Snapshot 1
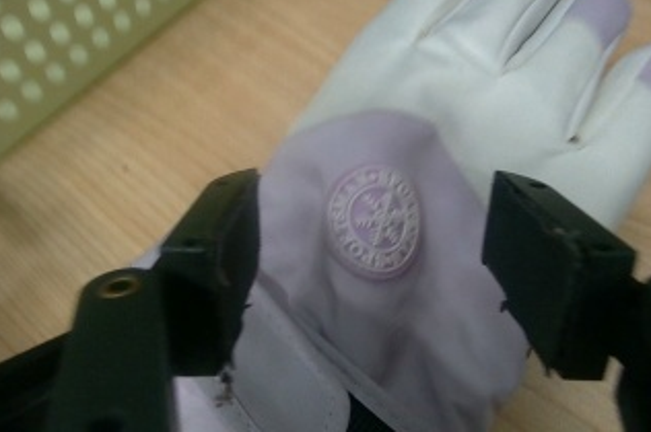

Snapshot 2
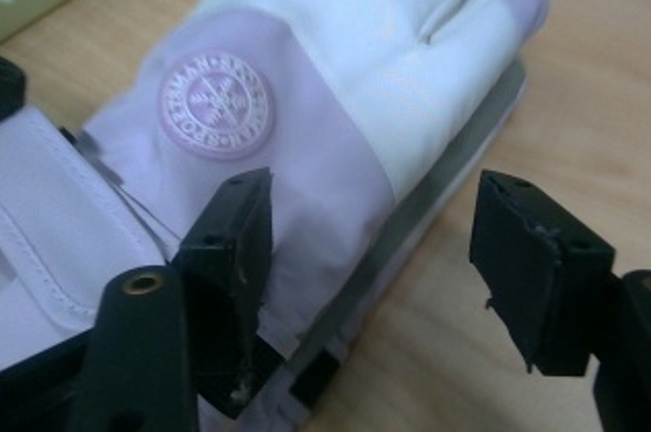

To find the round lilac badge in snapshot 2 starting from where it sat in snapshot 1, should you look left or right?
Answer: Left
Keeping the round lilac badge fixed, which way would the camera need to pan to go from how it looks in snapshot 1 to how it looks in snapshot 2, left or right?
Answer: Right
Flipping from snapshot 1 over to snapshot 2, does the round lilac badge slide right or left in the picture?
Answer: Left
